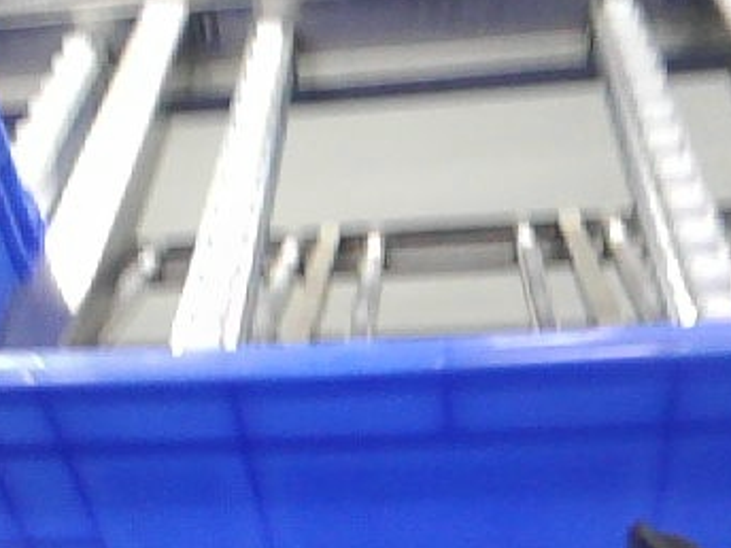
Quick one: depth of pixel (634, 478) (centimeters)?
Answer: 35.8 cm.
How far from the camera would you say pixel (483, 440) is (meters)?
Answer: 0.348 m.
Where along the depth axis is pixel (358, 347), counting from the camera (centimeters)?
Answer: 34.0 cm.
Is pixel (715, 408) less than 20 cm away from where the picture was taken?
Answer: No.
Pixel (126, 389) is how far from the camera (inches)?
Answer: 13.4 in.
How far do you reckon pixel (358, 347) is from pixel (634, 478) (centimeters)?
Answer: 10.5 cm.
